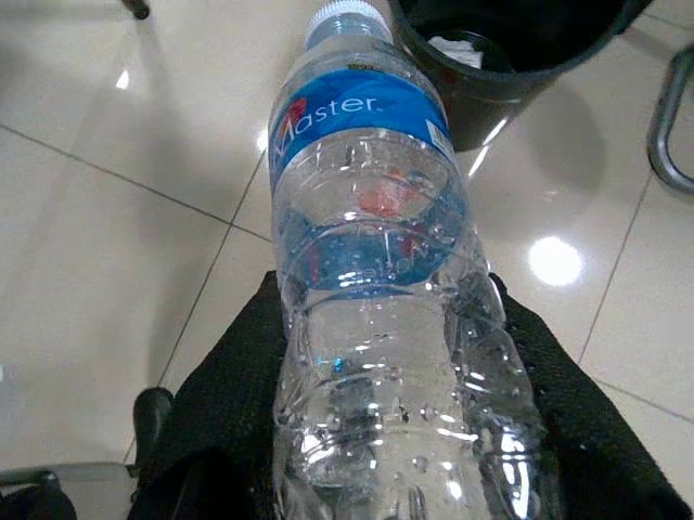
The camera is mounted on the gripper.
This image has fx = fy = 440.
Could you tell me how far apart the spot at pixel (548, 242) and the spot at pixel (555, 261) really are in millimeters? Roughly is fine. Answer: 31
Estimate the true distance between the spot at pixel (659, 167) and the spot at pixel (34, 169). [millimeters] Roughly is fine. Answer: 960
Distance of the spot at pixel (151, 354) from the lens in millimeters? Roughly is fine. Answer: 646
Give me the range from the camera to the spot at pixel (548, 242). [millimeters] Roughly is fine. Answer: 664
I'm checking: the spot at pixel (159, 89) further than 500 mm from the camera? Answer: yes
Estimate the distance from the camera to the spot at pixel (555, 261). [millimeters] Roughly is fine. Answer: 661
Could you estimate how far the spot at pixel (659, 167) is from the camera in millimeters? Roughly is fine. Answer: 645
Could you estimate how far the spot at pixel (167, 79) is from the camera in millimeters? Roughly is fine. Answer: 699
